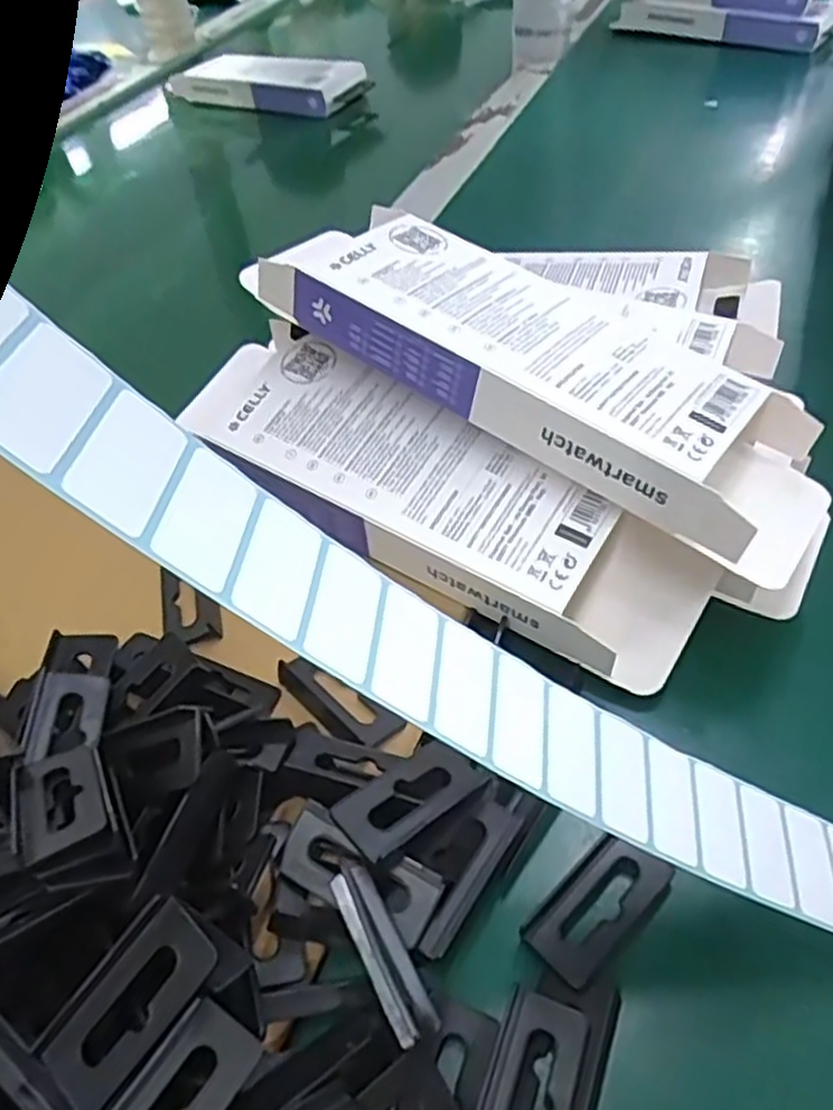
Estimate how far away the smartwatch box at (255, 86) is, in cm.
77.9
